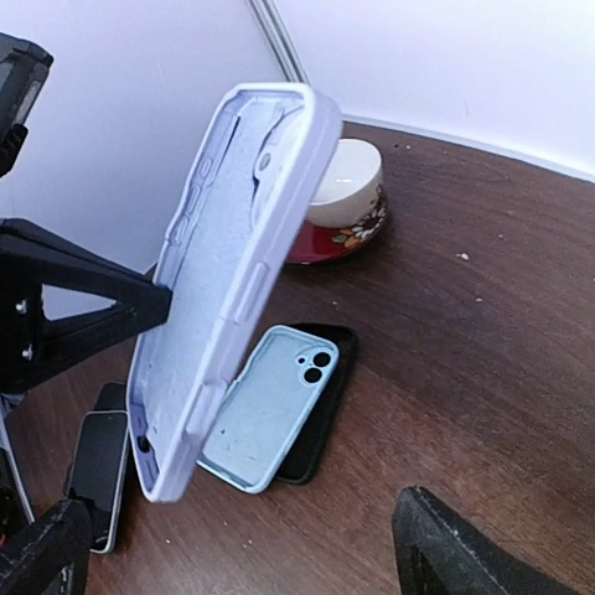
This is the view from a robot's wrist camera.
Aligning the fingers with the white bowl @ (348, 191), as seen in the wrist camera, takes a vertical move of 2.0 cm up.
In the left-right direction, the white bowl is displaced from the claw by 11.1 cm right.
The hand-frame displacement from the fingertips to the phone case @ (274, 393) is 3.2 cm right, 13.8 cm down and 23.5 cm forward.
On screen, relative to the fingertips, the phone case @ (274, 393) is higher.
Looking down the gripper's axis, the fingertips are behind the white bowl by 34.9 cm.
